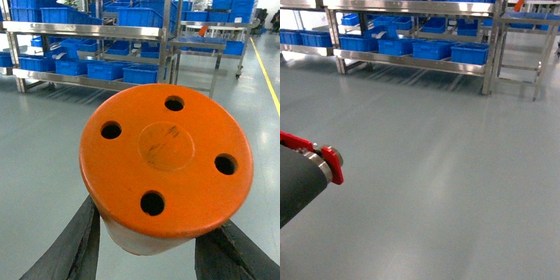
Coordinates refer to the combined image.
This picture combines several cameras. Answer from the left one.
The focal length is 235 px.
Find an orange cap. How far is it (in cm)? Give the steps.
Pixel: (164, 166)
Opposite edges: (80, 160), (252, 160)
Apparent span = 252 - 80 = 172 px
Physical span ≈ 4.8 cm
Depth = focal length × physical span / apparent span = 235 × 4.8 / 172 = 6.6 cm
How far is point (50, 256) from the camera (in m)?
0.066
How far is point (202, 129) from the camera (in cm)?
6.5
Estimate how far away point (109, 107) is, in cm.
6.8
